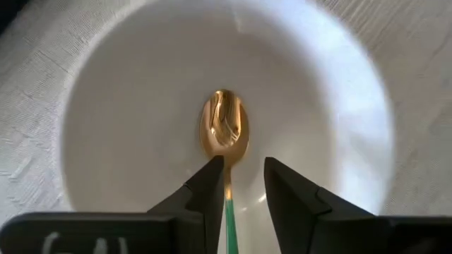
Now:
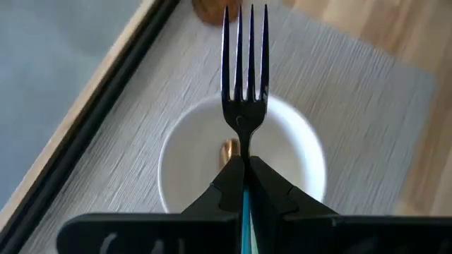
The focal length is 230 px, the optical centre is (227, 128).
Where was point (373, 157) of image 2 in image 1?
[428, 154]
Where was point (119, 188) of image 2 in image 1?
[33, 131]
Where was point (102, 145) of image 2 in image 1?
[12, 60]
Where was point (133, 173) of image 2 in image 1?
[58, 112]
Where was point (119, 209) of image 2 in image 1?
[29, 164]
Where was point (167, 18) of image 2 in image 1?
out of view
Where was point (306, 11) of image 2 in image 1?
out of view
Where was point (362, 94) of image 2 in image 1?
[439, 56]
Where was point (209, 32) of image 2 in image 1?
out of view
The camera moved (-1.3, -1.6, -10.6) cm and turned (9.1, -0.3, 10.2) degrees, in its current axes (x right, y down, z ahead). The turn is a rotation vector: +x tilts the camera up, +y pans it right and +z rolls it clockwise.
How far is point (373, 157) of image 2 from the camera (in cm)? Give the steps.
Same point in image 1: (428, 154)
Lens distortion: small
With the camera's turn undone = (428, 154) rotated by (-9.1, 0.3, -10.2) degrees = (439, 154)
Disparity in x = 439 - 373 = 66 px
Pixels from centre = 439 - 227 = 212 px
Depth = (focal length * move right - pixels from centre * move ahead) / disparity = (230 * (-1.3) - 212 * (-10.6)) / 66 = (-299 - (-2247.2)) / 66 = 1948.2 / 66 = 29.5 cm
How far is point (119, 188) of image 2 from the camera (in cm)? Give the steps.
Same point in image 1: (33, 131)
Lens distortion: small
With the camera's turn undone = (33, 131) rotated by (-9.1, 0.3, -10.2) degrees = (37, 203)
Disparity in x = 37 - 119 = -82 px
Pixels from centre = 37 - 227 = -190 px
Depth = (focal length * move right - pixels from centre * move ahead) / disparity = (230 * (-1.3) - (-190) * (-10.6)) / (-82) = (-299 - 2014) / (-82) = -2313 / (-82) = 28.2 cm
